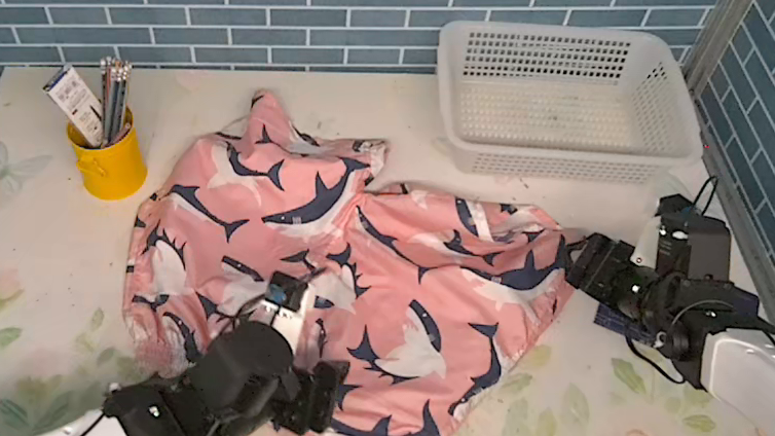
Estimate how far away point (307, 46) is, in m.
1.22
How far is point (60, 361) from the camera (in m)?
0.93
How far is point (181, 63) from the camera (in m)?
1.24
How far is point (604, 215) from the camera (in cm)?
106.2
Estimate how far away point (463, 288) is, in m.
0.96
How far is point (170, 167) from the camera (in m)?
1.11
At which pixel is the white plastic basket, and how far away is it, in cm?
(537, 102), 121.4 cm
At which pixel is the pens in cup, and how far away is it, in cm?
(114, 74), 99.8 cm
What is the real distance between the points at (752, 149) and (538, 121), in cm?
30.9
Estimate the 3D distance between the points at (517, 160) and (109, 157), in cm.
55.6
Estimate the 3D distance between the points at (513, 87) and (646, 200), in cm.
26.6
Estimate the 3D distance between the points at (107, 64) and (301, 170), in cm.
29.8
